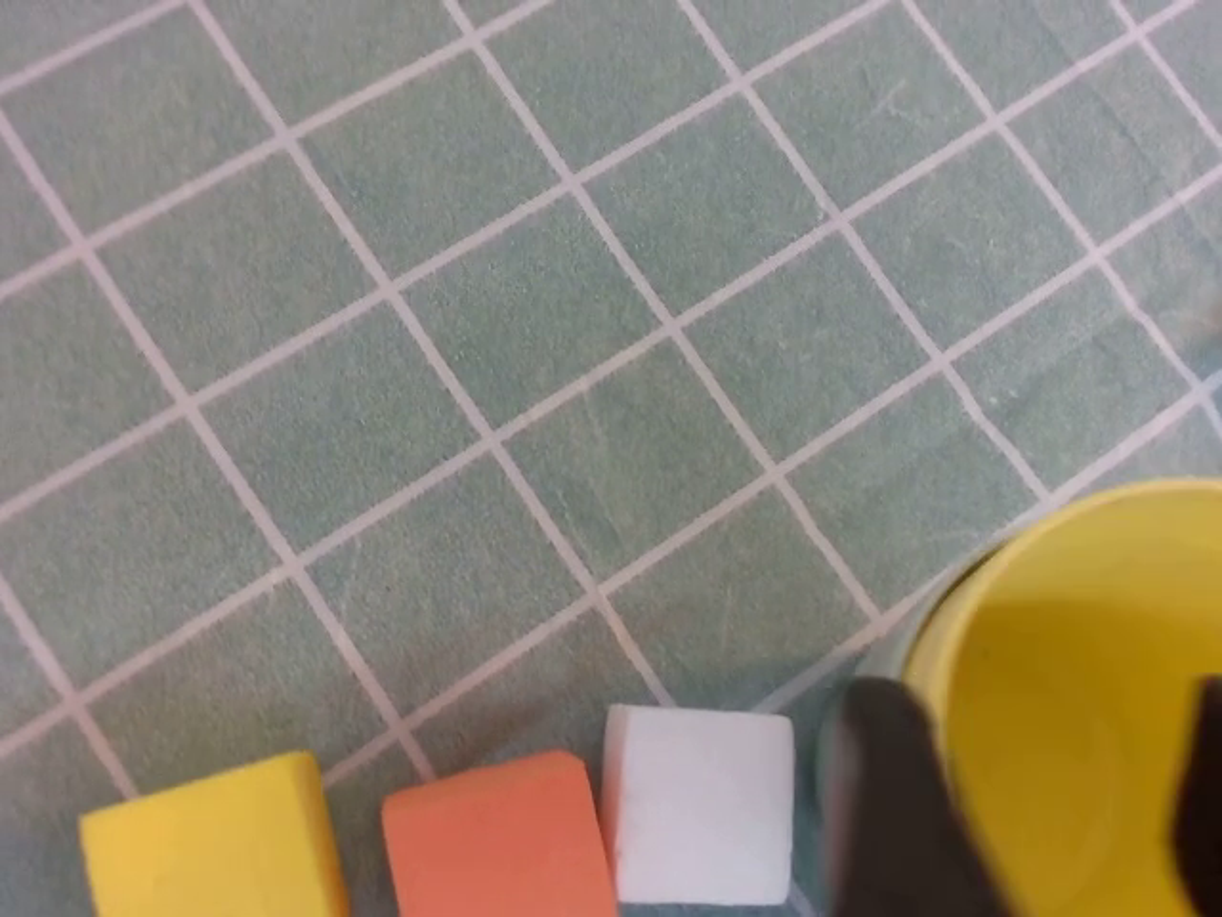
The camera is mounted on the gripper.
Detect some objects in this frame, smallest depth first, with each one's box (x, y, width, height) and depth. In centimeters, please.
yellow cube: [80, 753, 268, 164], 19.7 cm
orange cube: [382, 753, 235, 164], 20.4 cm
white cube: [601, 705, 193, 201], 21.7 cm
yellow cup: [901, 481, 321, 436], 24.3 cm

